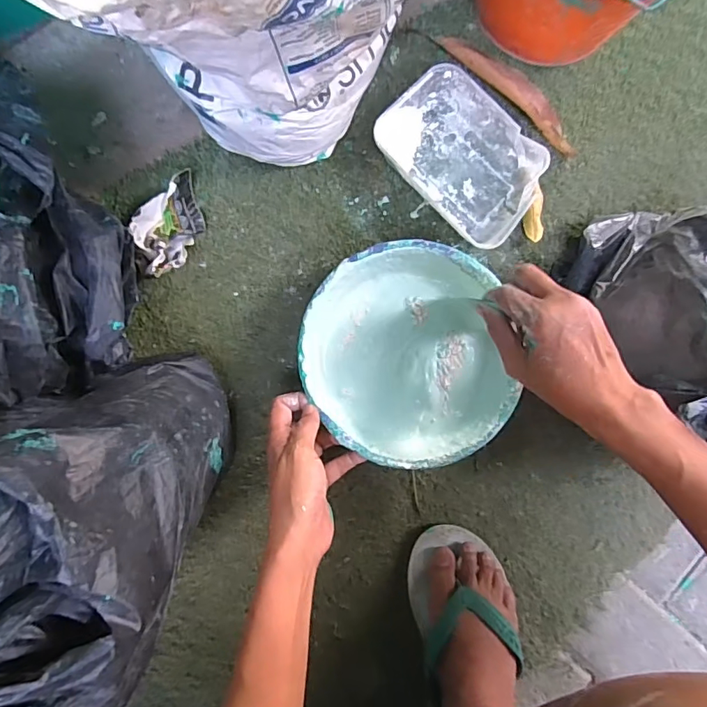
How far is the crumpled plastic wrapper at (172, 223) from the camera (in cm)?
46.3
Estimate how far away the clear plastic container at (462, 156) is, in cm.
49.8
